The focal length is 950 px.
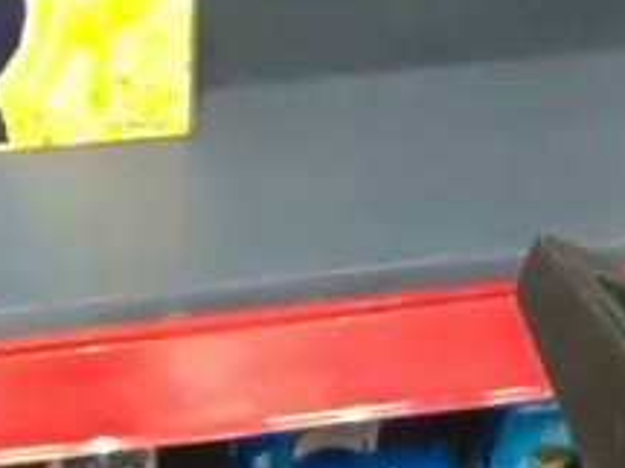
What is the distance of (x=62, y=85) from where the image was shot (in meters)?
0.344

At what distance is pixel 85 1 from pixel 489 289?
0.161 m

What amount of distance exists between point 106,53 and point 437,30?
0.556 ft

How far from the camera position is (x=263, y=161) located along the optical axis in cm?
36.7

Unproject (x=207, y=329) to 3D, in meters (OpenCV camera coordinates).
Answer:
(-0.032, 0.030, 0.302)

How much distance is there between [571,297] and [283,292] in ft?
0.645

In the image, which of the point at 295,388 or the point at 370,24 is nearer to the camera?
the point at 295,388

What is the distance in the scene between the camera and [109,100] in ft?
1.157

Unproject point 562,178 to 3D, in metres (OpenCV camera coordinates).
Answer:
(0.084, -0.018, 0.376)

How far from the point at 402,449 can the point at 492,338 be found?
1.023ft

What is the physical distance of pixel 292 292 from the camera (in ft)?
1.042

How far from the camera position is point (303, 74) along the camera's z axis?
41.8cm

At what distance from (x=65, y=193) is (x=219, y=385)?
0.091 meters

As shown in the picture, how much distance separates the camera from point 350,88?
41.2cm

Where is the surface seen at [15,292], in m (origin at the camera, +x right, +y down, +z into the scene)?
(-0.092, 0.018, 0.296)

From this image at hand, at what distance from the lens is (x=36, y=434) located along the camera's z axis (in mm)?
291

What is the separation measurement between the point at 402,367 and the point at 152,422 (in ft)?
0.270

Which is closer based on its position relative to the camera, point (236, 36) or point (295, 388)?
point (295, 388)

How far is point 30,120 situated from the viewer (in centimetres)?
34.9

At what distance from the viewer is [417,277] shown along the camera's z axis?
0.330 m
